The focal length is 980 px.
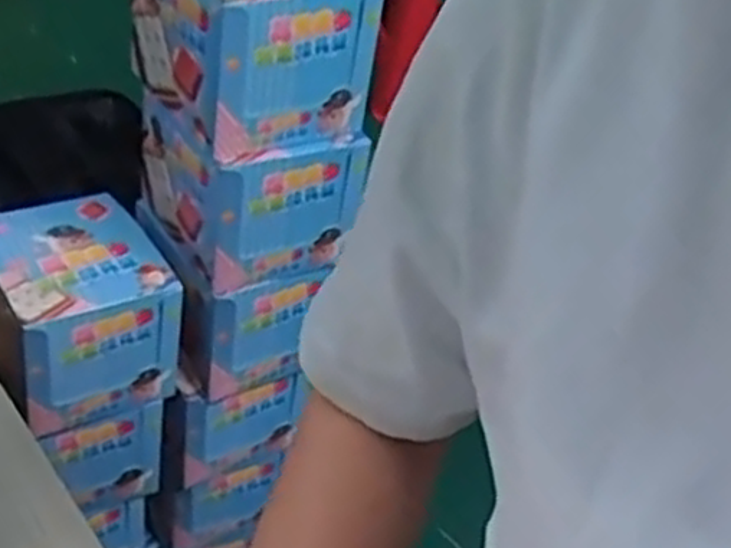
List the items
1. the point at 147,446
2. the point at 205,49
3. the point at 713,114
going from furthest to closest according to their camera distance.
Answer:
1. the point at 147,446
2. the point at 205,49
3. the point at 713,114

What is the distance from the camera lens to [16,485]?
0.519 metres

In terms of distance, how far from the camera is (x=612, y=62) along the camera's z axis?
24.9 centimetres

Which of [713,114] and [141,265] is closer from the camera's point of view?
[713,114]

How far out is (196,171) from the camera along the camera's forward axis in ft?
2.773

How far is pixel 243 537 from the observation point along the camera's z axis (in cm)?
113.8

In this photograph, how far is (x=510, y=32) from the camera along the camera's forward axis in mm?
280

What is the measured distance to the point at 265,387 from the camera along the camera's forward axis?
1007 mm

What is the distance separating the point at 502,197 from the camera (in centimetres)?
29.2

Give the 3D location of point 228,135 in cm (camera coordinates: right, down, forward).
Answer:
(-11.2, -11.2, 79.9)

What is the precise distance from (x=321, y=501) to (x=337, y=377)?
0.053m

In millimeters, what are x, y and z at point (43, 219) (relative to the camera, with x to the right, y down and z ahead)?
(-305, -52, 918)

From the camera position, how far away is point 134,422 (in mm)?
935

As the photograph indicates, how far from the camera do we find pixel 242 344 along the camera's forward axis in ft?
3.053

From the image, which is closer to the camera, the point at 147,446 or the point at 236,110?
the point at 236,110

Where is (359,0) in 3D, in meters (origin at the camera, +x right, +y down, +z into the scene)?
(-0.006, -0.224, 0.814)

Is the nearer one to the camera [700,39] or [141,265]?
[700,39]

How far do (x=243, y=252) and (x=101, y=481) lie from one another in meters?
0.291

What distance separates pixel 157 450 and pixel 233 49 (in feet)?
1.400

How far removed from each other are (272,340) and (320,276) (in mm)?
80

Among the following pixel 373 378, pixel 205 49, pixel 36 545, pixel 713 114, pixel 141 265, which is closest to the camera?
pixel 713 114

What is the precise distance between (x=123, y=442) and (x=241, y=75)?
38.9 centimetres

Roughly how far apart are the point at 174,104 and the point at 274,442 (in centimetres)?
39.5
